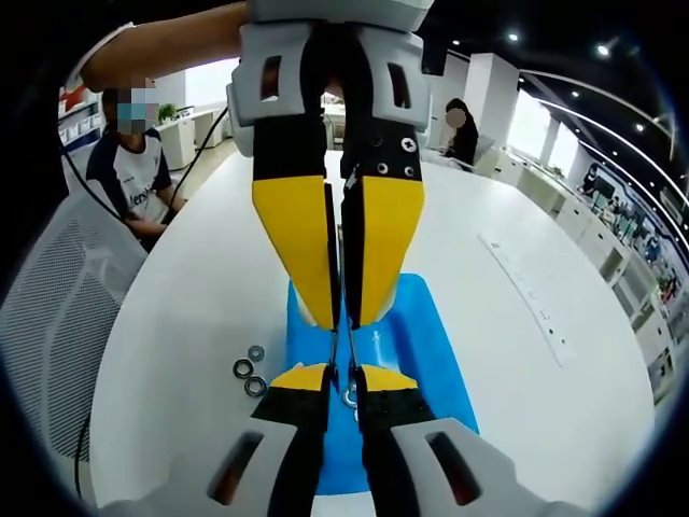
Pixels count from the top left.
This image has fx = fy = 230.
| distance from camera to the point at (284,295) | 24 cm |
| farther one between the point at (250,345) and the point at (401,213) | the point at (250,345) |
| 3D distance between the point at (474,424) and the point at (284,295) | 21 cm |
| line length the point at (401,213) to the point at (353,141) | 3 cm |
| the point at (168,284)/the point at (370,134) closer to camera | the point at (370,134) |
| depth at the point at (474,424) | 11 cm |
